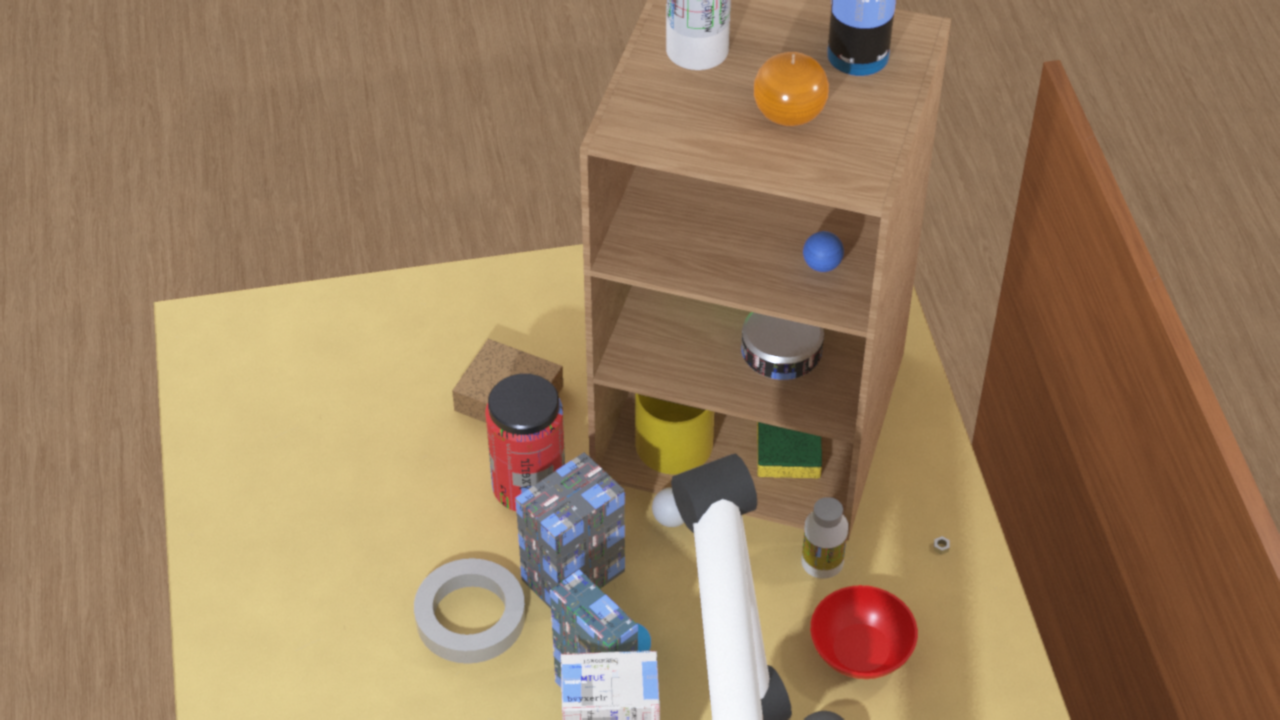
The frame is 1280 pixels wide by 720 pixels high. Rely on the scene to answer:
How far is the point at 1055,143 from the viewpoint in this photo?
8.320ft

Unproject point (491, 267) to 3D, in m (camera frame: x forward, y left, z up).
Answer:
(2.586, 0.177, 0.111)

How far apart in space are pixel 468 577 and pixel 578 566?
12.9 centimetres

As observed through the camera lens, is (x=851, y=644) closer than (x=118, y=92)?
Yes

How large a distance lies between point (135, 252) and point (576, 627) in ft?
6.110

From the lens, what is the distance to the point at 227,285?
143.89 inches

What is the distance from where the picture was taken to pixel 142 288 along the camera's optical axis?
3650mm

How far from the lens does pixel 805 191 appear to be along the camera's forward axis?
196.1cm

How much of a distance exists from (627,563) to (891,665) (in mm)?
303

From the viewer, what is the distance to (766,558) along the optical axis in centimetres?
231.2

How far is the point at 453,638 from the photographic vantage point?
2219 mm

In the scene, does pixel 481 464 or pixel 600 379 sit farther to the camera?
pixel 481 464

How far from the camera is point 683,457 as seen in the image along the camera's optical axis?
92.69 inches

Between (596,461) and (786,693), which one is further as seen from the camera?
(596,461)

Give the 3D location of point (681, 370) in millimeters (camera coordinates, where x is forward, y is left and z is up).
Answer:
(2256, -43, -11)

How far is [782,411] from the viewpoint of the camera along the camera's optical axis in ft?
7.286

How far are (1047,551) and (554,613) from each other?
0.920 m
